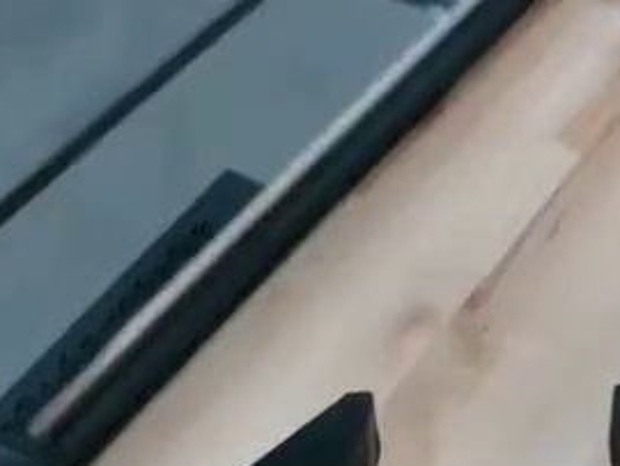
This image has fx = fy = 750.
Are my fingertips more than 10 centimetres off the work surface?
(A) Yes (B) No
A
